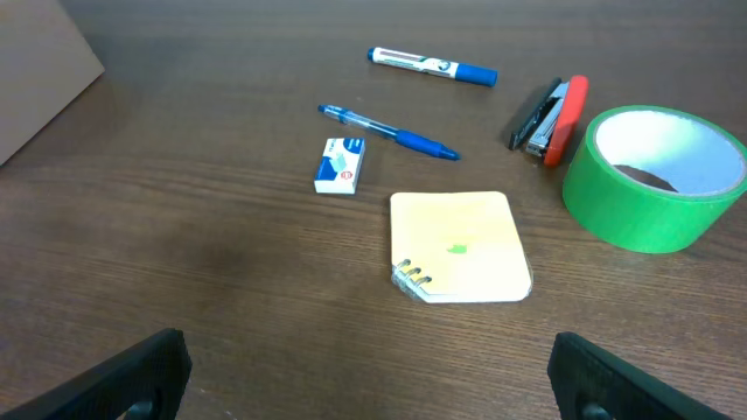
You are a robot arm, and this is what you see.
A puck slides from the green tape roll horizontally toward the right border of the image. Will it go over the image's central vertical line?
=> No.
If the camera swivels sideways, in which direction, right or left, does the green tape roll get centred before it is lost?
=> Right.
